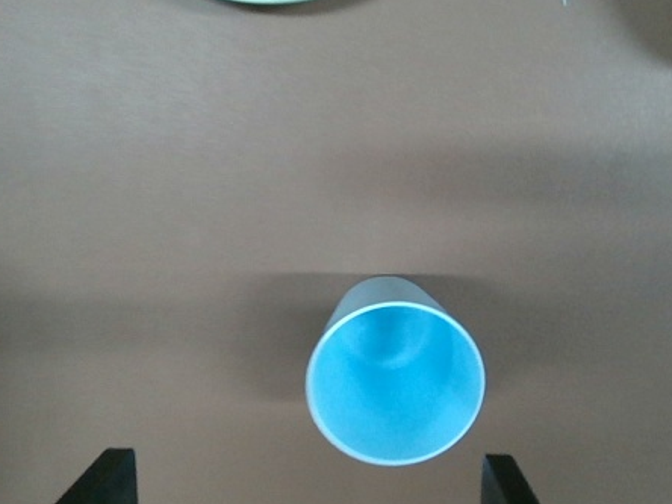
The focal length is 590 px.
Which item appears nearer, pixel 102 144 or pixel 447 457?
pixel 102 144

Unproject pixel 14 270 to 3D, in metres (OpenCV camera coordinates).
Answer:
(-0.179, 0.010, 0.329)

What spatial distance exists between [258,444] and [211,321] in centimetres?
8.2

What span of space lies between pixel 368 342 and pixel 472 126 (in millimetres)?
133

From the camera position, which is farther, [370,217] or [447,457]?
[447,457]

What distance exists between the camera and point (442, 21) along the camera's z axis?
0.30 meters

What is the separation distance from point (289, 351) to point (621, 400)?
7.84 inches

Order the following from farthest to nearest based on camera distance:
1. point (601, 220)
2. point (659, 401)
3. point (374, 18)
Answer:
point (659, 401) > point (601, 220) > point (374, 18)

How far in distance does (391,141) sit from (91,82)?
0.16 metres

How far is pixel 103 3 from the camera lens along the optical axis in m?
0.30

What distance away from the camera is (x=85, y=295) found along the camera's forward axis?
13.07 inches

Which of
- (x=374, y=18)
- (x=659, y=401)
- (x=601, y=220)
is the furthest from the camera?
(x=659, y=401)

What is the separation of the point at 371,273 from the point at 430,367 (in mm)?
61

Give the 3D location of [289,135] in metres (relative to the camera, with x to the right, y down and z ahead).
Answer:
(-0.024, -0.061, 0.311)

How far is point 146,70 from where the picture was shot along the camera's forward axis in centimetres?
30.4

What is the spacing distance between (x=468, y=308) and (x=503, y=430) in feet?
0.27

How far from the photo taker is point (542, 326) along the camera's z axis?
1.094ft

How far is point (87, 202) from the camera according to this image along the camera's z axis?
0.32m

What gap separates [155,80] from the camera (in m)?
0.30

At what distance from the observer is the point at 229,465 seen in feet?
1.17

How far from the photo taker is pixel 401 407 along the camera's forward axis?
301 mm

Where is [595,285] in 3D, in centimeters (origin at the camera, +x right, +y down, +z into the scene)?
(14.7, 1.9, 32.8)
